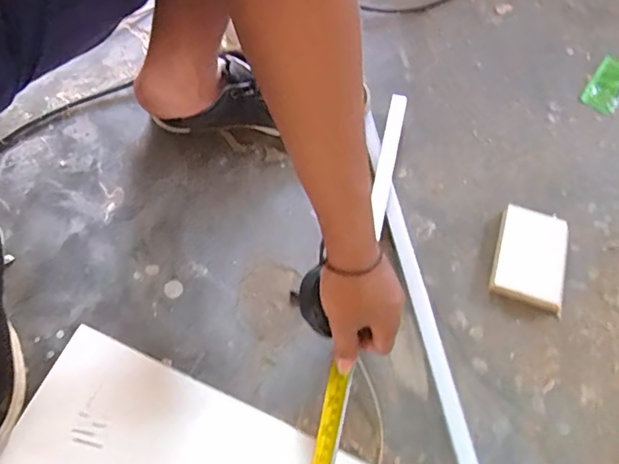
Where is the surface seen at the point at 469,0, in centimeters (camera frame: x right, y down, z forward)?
(23.8, -34.7, 73.2)

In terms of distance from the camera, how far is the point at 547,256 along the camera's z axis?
1.733 ft

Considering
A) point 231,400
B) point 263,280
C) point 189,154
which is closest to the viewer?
point 231,400

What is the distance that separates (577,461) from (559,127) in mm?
386

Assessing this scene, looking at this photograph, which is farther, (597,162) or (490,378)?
(597,162)

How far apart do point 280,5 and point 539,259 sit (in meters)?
0.389

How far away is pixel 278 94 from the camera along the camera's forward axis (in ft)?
1.076

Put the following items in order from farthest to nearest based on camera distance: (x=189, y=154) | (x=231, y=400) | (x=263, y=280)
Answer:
(x=189, y=154)
(x=263, y=280)
(x=231, y=400)

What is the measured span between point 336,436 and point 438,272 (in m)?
0.206

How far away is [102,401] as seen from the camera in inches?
17.99

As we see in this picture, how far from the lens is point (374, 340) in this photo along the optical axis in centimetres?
44.6

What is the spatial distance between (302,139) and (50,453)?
35.8 cm

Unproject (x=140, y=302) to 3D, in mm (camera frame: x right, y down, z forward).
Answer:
(-178, 73, 514)

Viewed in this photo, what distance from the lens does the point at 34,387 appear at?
0.470 metres

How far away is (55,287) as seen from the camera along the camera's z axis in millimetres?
519

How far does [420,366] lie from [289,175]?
0.260 meters

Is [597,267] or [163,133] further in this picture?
[163,133]

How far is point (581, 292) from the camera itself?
0.533 metres

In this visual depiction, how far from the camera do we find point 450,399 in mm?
471

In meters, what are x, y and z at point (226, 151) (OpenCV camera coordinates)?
(-0.103, -0.100, 0.599)

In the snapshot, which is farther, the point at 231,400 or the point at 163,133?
the point at 163,133

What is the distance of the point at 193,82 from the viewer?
519 millimetres

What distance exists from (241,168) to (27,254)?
0.838ft
